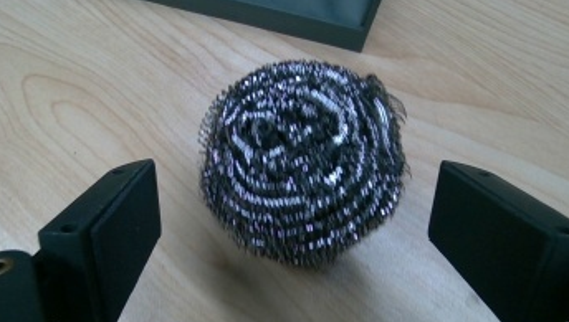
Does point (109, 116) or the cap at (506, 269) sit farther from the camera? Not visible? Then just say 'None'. None
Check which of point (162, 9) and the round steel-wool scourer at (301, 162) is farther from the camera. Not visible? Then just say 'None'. point (162, 9)
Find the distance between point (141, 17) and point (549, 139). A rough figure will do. around 196mm
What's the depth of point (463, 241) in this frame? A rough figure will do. around 87mm
